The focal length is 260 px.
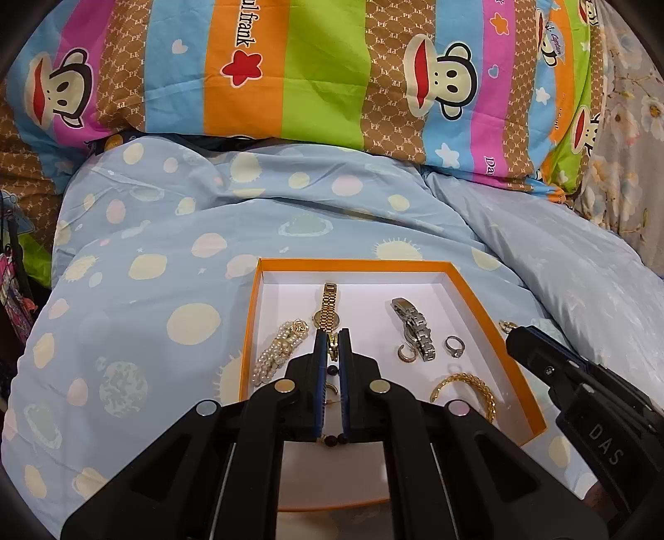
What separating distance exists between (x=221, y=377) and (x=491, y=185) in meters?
0.69

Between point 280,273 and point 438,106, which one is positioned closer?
point 280,273

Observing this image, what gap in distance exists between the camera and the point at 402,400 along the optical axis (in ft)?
0.23

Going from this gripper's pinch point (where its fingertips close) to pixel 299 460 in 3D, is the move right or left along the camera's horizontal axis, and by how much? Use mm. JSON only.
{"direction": "left", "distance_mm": 20}

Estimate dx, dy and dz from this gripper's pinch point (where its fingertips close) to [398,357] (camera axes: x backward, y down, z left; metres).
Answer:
(-0.066, 0.037, -0.055)

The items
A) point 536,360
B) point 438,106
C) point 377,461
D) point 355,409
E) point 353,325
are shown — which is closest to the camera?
point 355,409

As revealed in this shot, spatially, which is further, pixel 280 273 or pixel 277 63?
pixel 277 63

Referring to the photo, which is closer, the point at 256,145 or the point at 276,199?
the point at 276,199

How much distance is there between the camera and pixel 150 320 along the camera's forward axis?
188mm

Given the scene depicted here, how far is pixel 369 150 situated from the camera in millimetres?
432

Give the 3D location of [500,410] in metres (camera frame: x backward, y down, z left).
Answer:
(-0.153, 0.117, -0.140)

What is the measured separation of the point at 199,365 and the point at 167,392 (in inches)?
1.40

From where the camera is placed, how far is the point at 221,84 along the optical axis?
0.30 m

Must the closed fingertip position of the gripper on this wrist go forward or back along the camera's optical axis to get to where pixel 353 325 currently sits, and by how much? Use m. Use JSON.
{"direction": "forward", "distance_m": 0.089}

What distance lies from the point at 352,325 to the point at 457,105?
0.52 meters

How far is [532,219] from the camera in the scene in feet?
1.39

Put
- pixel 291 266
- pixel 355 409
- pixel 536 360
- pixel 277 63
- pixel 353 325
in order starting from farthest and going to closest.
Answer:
pixel 277 63
pixel 291 266
pixel 353 325
pixel 536 360
pixel 355 409

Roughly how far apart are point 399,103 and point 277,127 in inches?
9.08

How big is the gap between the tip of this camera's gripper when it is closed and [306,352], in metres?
0.07

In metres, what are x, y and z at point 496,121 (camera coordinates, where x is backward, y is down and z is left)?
(-0.462, -0.374, -0.416)

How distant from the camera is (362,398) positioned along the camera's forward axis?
0.241 feet

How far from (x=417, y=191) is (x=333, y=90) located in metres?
0.23

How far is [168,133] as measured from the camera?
0.34 m

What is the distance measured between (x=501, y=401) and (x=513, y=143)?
0.67 metres

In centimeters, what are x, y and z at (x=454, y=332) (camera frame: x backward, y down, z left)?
(-22.1, 6.1, -11.8)

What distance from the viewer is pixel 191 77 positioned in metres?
0.28

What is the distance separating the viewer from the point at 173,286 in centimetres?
22.6
